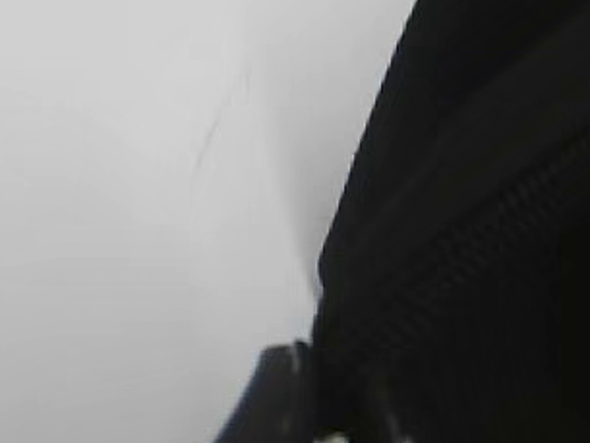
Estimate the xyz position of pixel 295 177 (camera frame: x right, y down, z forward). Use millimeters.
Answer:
(0, -16, 339)

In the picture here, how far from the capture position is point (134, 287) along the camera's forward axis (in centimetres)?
30.9

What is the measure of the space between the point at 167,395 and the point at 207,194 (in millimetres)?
78

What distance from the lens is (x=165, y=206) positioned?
32.9 centimetres

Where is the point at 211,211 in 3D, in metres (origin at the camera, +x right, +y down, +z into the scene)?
(-0.029, -0.003, 0.331)

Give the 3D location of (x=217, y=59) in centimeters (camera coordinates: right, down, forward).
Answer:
(-3.0, -6.4, 37.1)

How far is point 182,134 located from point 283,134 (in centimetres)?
3.7

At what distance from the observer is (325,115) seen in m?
0.354

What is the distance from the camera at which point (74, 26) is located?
0.383 m

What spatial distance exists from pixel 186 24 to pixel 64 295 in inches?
5.14

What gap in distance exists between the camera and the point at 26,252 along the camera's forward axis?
1.042 ft

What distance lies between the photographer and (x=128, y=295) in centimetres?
30.7

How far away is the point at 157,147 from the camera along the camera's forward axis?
343mm

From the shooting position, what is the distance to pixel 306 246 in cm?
32.3

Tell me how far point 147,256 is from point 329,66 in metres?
0.108

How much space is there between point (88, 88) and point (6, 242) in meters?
0.074

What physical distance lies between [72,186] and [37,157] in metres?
0.020

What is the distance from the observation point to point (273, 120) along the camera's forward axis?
1.159ft
